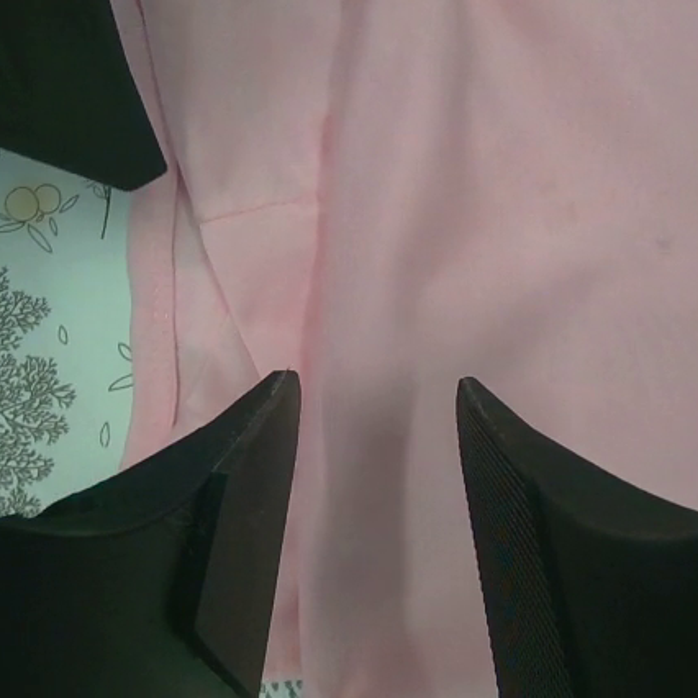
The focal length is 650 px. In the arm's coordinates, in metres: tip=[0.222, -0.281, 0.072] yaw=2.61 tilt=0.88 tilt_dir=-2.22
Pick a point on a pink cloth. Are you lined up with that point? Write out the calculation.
Pink cloth: pixel (549, 174)
Where the gripper would land if lowered straight down: (360, 376)
Offset right in the picture ~ 0.060 m
Offset up in the picture ~ 0.060 m
Picture right, in the arm's axes = (cos(yaw), sin(yaw)) = (cos(2.61), sin(2.61)) = (-0.862, 0.507)
Picture up, in the arm's axes = (-sin(yaw), cos(yaw)) = (-0.507, -0.862)
Move = offset right * picture right + offset up * picture up = 0.060 * (-0.862, 0.507) + 0.060 * (-0.507, -0.862) = (-0.082, -0.021) m
Target = tip + move = (0.222, -0.281) + (-0.082, -0.021) = (0.140, -0.302) m
Distance to move = sqrt((-0.082)**2 + (-0.021)**2) = 0.085 m
Lined up (within 0.02 m)? 0.085 >= 0.02, so no
